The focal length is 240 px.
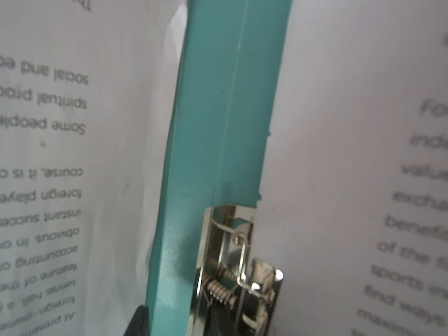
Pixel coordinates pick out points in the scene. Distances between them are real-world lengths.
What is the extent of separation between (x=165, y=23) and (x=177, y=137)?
0.037 meters

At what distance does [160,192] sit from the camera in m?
0.094

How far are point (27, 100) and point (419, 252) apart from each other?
115mm

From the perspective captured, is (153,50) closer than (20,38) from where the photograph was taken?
No

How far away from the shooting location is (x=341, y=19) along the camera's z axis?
0.247 feet

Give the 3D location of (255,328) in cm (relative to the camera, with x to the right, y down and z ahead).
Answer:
(1.1, 5.4, 8.7)

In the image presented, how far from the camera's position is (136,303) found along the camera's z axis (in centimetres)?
10.1

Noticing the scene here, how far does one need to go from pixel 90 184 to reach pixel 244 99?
6.3 cm

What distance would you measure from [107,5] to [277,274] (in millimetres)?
103

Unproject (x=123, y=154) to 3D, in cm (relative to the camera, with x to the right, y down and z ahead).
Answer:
(-4.0, -0.5, 8.8)

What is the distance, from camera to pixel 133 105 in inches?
3.37

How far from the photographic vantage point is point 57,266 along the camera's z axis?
0.075m

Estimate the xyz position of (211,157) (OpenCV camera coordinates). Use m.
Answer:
(-0.005, -0.004, 0.091)

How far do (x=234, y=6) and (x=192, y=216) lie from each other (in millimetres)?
69

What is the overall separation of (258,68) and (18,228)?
0.092 m

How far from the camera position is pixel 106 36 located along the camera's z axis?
0.242ft

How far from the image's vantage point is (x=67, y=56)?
66mm

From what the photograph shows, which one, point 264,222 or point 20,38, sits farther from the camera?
point 264,222

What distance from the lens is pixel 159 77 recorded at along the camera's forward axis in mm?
86

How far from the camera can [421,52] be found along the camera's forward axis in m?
0.071
